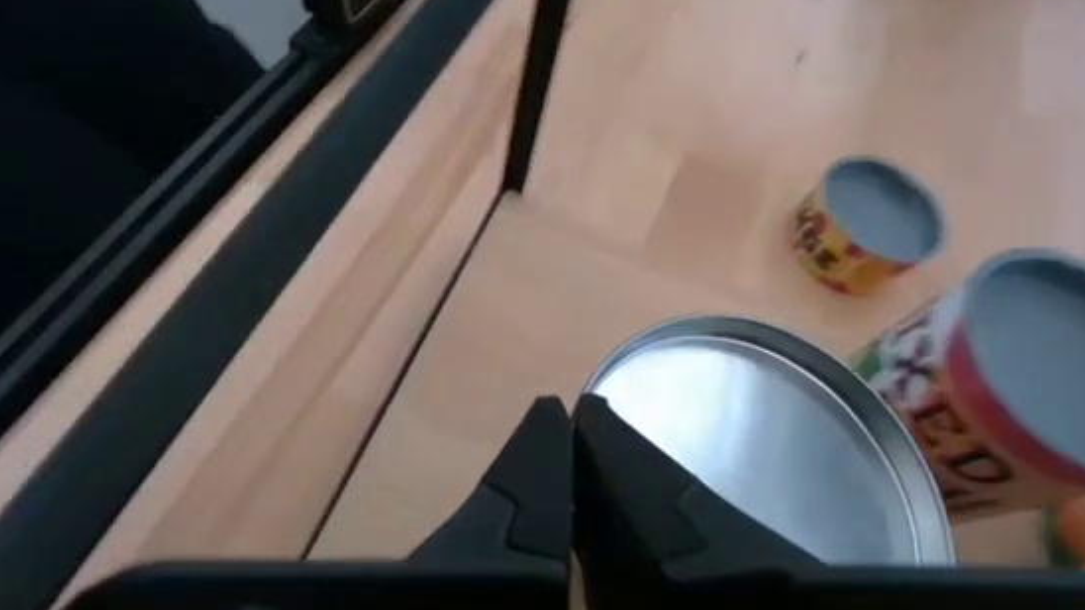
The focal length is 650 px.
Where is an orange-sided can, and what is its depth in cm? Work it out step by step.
Position in the image: (866, 226)
Edge pixels: (802, 264), (922, 184)
Size in pixels = √((922 − 802)² + (264 − 184)²) = 144 px
Actual size ≈ 7.3 cm
Depth = focal length × actual size ÷ size in pixels = 650 × 7.3 ÷ 144 = 33.0 cm
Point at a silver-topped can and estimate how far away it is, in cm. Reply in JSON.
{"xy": [1002, 369], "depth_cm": 15.8}
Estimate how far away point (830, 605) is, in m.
0.034
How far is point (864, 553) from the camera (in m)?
0.123
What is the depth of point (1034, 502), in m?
0.165
